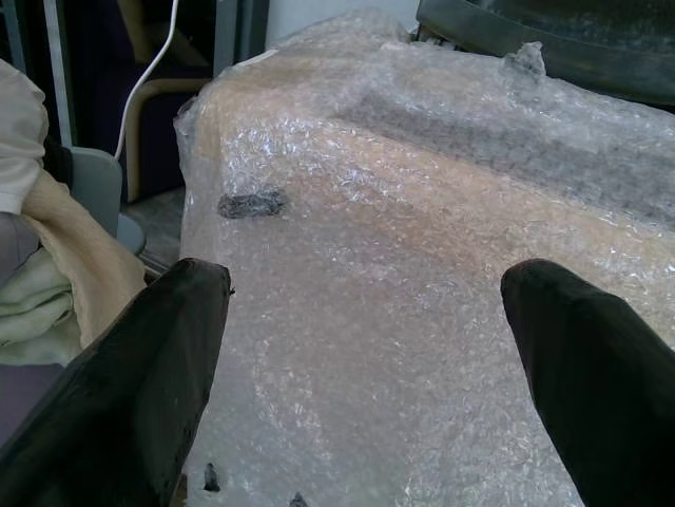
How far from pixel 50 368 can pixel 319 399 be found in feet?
1.01

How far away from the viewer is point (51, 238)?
38.4cm

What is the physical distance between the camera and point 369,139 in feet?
0.86

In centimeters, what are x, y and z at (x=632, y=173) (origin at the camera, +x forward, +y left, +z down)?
(23.4, -16.2, -4.1)

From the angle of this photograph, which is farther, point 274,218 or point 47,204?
point 47,204

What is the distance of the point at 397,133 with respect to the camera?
269 mm

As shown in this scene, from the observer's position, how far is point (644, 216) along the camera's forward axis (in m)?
0.22

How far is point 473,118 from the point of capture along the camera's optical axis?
0.27 meters

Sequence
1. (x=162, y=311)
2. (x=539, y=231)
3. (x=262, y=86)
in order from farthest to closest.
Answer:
(x=262, y=86) > (x=539, y=231) > (x=162, y=311)

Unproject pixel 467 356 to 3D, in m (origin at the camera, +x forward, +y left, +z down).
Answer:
(0.249, -0.075, 0.063)

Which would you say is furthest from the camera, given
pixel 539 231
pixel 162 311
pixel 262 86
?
pixel 262 86

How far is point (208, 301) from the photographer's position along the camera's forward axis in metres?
0.09

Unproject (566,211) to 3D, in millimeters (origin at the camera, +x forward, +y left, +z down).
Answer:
(222, -119, -19)

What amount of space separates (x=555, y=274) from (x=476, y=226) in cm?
15.6

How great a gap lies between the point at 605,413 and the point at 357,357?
209 millimetres

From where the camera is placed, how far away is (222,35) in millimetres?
815

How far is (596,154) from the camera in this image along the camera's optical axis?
244mm

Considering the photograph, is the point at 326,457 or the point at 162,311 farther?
the point at 326,457

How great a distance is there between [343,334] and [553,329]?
19.7cm

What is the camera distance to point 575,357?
0.07 meters

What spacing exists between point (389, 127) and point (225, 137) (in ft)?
0.38

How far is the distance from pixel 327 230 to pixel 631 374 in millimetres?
210
